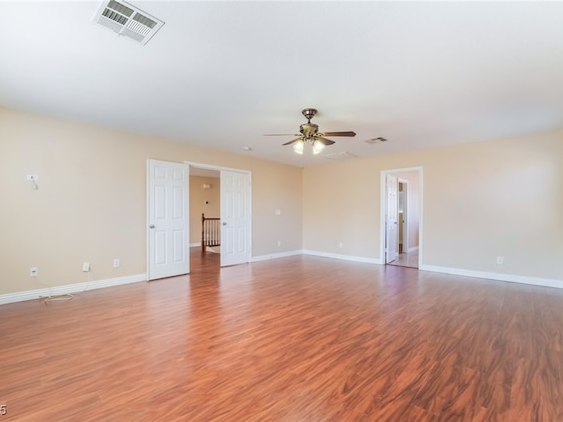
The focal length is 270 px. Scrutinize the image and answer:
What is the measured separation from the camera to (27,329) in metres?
2.77

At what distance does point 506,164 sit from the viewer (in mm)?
5135

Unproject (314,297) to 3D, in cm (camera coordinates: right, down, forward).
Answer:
(48, 129, 407)

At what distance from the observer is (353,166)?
23.4ft

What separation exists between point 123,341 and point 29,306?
198cm

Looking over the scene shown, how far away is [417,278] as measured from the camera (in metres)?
5.28

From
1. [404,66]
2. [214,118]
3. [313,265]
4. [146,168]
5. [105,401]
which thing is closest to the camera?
[105,401]

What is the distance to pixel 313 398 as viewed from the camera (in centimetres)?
185

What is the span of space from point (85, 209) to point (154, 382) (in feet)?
11.0

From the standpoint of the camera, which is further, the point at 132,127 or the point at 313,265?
the point at 313,265

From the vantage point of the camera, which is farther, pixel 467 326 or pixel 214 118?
pixel 214 118

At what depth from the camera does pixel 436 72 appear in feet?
8.95

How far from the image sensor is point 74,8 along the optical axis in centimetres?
180

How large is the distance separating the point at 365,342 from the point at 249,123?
3.29 meters

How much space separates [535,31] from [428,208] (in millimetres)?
4260

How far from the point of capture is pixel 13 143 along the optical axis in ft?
11.6

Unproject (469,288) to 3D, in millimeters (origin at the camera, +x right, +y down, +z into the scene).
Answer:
(3094, 1282, 4646)

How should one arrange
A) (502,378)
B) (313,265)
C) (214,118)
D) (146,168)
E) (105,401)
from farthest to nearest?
(313,265)
(146,168)
(214,118)
(502,378)
(105,401)

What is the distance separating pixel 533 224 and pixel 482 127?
199 centimetres

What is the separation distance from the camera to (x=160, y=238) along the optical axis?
4975 mm

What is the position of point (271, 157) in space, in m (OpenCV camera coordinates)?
(-0.26, -1.34, 6.73)

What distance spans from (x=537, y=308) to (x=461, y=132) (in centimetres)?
282

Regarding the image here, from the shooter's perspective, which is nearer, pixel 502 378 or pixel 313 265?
pixel 502 378
